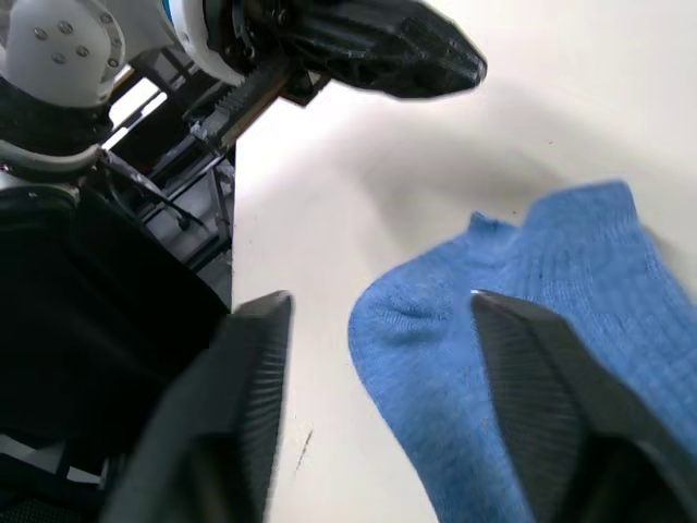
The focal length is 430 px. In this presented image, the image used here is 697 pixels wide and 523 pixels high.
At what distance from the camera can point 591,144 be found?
0.180m

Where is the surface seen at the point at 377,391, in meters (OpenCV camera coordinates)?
(0.011, 0.048, 0.156)

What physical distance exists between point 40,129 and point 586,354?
273 millimetres

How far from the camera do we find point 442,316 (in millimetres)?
160

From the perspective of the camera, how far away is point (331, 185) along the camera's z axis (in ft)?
0.946

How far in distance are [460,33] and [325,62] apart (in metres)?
0.050

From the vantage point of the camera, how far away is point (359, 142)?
301mm

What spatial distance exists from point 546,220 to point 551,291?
31mm

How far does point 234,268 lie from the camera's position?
300mm

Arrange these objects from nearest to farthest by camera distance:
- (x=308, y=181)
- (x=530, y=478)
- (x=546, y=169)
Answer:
(x=530, y=478) → (x=546, y=169) → (x=308, y=181)

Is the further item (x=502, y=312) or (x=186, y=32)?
(x=186, y=32)

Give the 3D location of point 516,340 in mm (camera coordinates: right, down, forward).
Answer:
(30, 14, 76)

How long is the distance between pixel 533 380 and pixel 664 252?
3.89 inches

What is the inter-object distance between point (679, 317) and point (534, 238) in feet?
0.169

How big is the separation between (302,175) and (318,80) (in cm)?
14.2

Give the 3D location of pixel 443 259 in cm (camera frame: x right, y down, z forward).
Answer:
(4.0, -0.1, 17.8)

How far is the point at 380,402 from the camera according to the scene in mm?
152

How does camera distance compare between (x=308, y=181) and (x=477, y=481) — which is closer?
(x=477, y=481)

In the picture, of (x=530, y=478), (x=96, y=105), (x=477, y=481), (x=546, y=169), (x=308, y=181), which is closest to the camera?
(x=530, y=478)

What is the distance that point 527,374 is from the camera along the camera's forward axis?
0.235 ft

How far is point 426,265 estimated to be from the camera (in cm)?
18.1

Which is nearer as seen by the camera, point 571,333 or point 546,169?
point 571,333

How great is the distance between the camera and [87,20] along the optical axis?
19.7 cm
